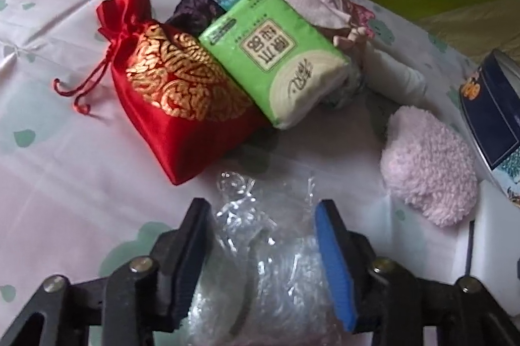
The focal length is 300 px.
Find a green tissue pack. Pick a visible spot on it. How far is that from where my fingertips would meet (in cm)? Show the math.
Where the fingertips would meet: at (261, 210), depth ~ 13.1 cm
Green tissue pack: at (283, 62), depth ~ 14.6 cm
Forward = object depth - fingertip depth = 14.6 - 13.1 = 1.5 cm
Right of the fingertips ~ 1.1 cm
Down from the fingertips ~ -6.9 cm
Straight-line distance = sqrt(forward**2 + right**2 + down**2) = sqrt(1.5**2 + 1.1**2 + (-6.9)**2) = 7.1 cm
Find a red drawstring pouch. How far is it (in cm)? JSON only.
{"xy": [176, 94], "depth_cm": 12.7}
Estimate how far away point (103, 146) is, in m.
0.132
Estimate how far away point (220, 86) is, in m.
0.137
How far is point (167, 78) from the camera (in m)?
0.129
